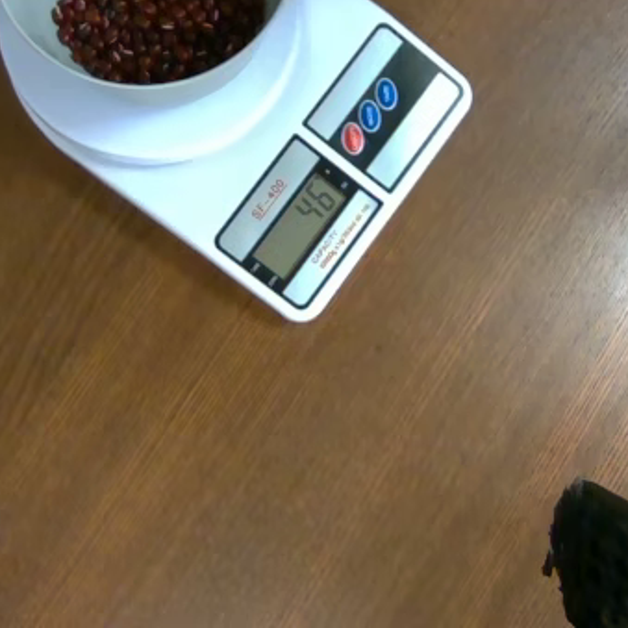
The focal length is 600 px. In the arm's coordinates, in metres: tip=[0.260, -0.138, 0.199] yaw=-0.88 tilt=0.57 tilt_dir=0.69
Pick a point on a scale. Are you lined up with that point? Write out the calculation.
Scale: pixel (328, 165)
Where the gripper would land: (279, 410)
Offset right in the image ≈ 0.023 m
Offset up in the image ≈ 0.120 m
Image right, in the arm's axes = (cos(yaw), sin(yaw)) = (cos(-0.88), sin(-0.88)) = (0.637, -0.771)
Image up, in the arm's axes = (-sin(yaw), cos(yaw)) = (0.771, 0.637)
Move = offset right × image right + offset up × image up = 0.023 × (0.637, -0.771) + 0.120 × (0.771, 0.637) = (0.107, 0.059) m
Target = tip + move = (0.260, -0.138) + (0.107, 0.059) = (0.367, -0.079) m
Length of the move = √(0.107² + 0.059²) = 0.122 m
Lined up (within 0.02 m)? 0.122 ≥ 0.02, so no
